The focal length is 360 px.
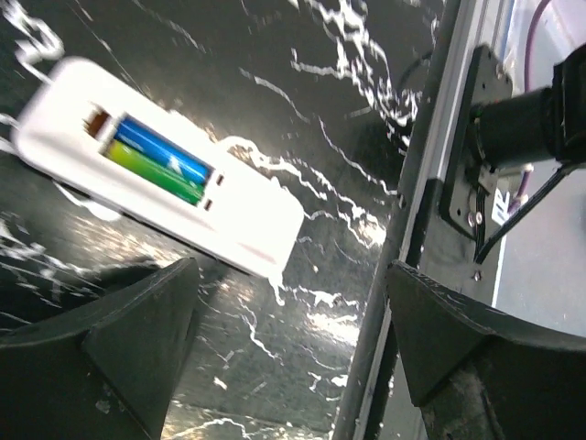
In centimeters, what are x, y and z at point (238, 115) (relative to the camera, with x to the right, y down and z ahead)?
(-3.2, -6.2, 20.3)

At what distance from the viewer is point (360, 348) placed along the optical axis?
26.3 centimetres

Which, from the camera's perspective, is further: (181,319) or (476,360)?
(181,319)

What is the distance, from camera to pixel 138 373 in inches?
3.72

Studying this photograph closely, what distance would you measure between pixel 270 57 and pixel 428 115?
18.5cm

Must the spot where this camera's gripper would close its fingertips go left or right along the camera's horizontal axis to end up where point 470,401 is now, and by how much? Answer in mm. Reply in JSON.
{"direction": "right", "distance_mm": 41}

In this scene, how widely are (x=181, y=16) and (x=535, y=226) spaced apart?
43.4 cm

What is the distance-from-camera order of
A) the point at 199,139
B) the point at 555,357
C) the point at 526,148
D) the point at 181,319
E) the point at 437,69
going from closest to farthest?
the point at 555,357, the point at 181,319, the point at 199,139, the point at 526,148, the point at 437,69

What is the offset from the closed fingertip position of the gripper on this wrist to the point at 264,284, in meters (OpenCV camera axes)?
(-0.015, 0.016, 0.057)

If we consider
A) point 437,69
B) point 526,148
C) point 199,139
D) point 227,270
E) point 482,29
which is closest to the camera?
point 199,139

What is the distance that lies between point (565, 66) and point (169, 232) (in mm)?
307

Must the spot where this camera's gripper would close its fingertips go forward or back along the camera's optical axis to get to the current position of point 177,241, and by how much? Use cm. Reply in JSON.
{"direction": "forward", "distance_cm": 2.9}

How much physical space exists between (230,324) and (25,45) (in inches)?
6.17

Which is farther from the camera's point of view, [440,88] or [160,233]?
[440,88]

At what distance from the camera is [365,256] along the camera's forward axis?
0.840ft

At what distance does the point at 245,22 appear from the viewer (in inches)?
8.26

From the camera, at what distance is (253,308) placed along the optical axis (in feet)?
0.66

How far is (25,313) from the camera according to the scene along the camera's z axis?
0.14 metres

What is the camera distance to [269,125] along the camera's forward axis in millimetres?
215

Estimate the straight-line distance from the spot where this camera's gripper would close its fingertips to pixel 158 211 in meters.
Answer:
0.06

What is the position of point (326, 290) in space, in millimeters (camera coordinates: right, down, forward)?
(21, 43, 233)

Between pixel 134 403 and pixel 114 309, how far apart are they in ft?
0.08

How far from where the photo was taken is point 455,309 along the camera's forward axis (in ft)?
0.30

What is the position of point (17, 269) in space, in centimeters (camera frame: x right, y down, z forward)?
(-11.0, 1.9, 14.1)

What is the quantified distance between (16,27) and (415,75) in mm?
274

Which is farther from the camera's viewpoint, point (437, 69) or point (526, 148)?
point (437, 69)

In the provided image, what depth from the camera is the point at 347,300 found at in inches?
9.57
